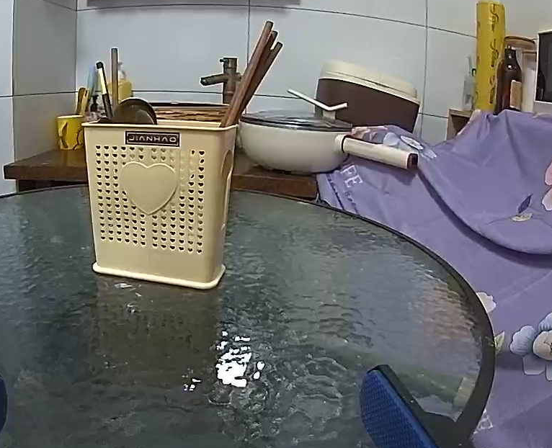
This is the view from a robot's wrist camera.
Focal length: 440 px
am i right that the surface at (216, 164) is further from camera than the surface at (72, 46)
A) Yes B) No
-> B) No
What's nearer the camera in this picture, the surface at (350, 267) or the surface at (58, 122)?
A) the surface at (350, 267) B) the surface at (58, 122)
-> A) the surface at (350, 267)
distance from camera to the surface at (203, 21)?
A) 2.0 ft B) 4.4 ft C) 2.9 ft D) 6.5 ft
-> B) 4.4 ft
Determine whether the surface at (202, 10) is located at a distance greater than 3 ft from the camera.
A) No B) Yes
-> B) Yes
what is distance between the surface at (350, 267) and the surface at (216, 164)
A) 0.5 ft B) 1.0 ft C) 0.7 ft D) 1.5 ft
-> C) 0.7 ft
Find the real distance, not the image one, between the surface at (202, 10) and the surface at (445, 77).
A) 2.8 ft B) 1.3 ft
-> A) 2.8 ft
What's the distance from my viewpoint to the surface at (445, 77)?
A) 4.6 ft B) 23.6 ft C) 13.7 ft D) 7.9 ft
-> A) 4.6 ft
